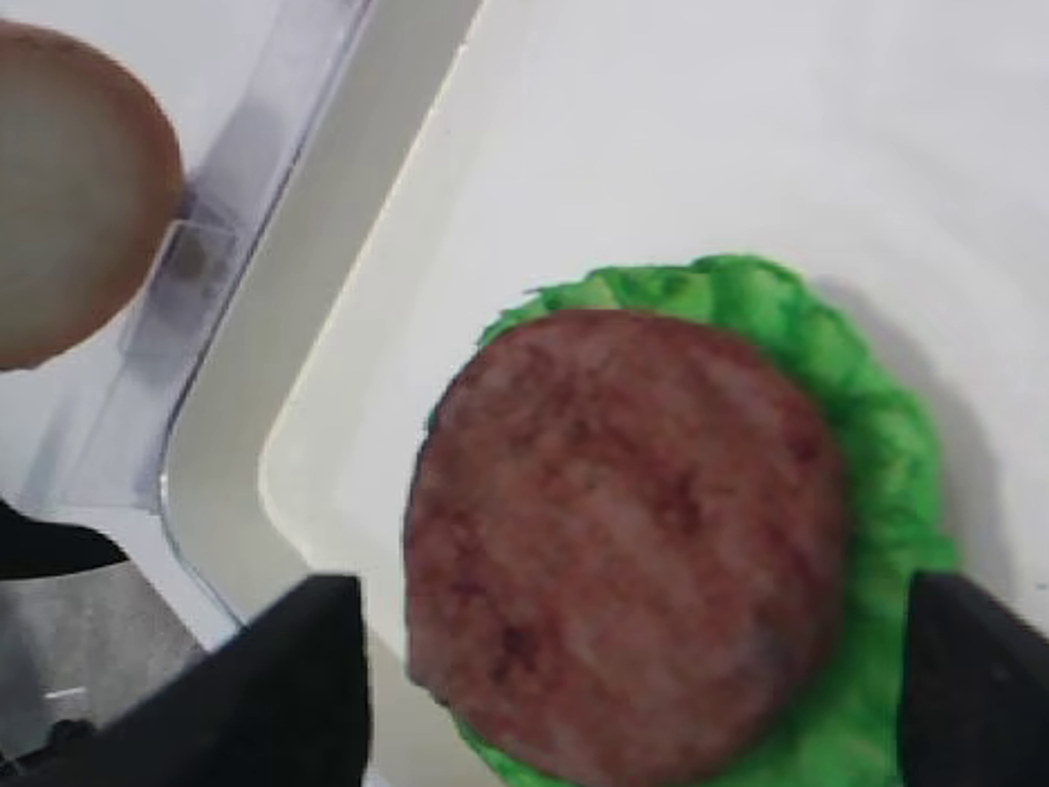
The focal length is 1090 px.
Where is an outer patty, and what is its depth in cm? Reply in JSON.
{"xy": [626, 525], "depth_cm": 19.2}
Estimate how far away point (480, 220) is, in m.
0.278
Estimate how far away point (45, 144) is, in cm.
28.6
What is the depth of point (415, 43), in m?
0.278
